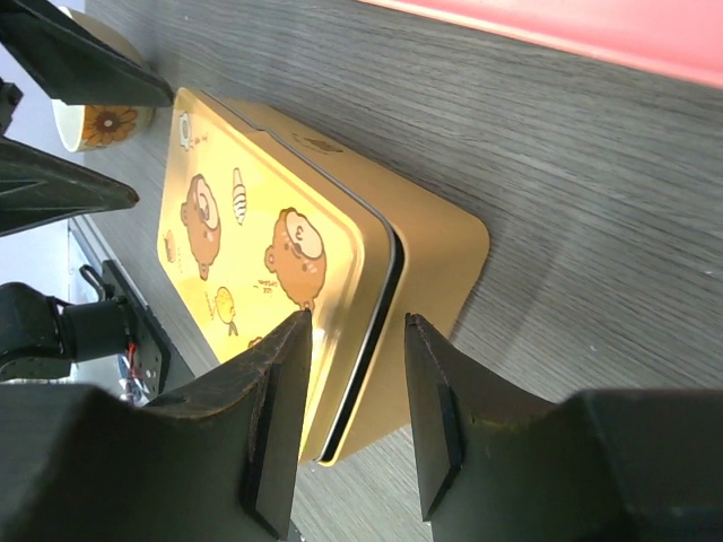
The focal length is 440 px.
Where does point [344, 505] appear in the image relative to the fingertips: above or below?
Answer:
Below
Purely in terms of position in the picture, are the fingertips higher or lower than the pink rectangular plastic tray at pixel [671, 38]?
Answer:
Lower
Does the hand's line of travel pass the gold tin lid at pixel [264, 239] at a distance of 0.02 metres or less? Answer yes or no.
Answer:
No
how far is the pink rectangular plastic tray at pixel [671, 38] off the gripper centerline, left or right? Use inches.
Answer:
Right by 3.5 inches
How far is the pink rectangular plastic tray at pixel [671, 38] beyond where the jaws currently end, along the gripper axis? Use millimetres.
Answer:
48 millimetres
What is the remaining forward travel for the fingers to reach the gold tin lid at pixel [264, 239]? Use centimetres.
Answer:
4.4 centimetres
